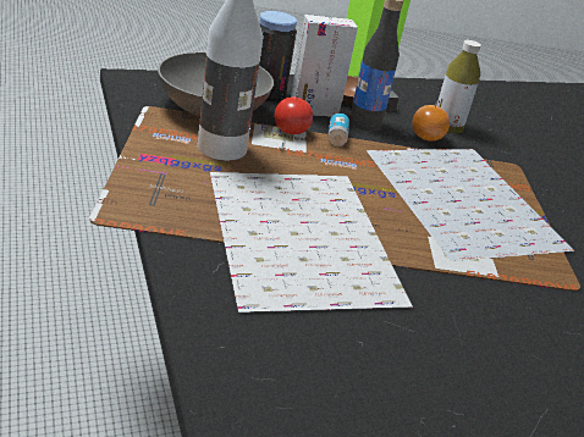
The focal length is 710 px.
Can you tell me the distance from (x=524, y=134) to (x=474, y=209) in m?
0.351

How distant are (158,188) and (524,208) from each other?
0.557 metres

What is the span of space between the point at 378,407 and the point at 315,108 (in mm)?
653

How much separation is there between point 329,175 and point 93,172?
127.3 centimetres

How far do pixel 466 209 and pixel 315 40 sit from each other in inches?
14.82

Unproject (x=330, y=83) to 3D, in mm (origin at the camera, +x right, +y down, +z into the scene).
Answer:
(67, -234, 1218)

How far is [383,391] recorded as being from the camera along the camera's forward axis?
73.2 centimetres

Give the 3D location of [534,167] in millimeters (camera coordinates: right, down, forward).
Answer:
(426, -89, 1219)

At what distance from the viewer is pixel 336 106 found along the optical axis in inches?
49.09

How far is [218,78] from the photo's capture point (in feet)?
3.265

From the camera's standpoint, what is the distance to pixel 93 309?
1688 millimetres

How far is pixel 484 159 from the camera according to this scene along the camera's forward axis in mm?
1209

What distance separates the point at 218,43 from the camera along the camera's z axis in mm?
970

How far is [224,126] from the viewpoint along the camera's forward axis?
103.2cm

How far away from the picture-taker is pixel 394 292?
2.835ft

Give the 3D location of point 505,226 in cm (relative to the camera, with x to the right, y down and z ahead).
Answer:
(31.5, 1.2, 103.3)

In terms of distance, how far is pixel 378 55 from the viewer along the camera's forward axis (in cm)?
115.6
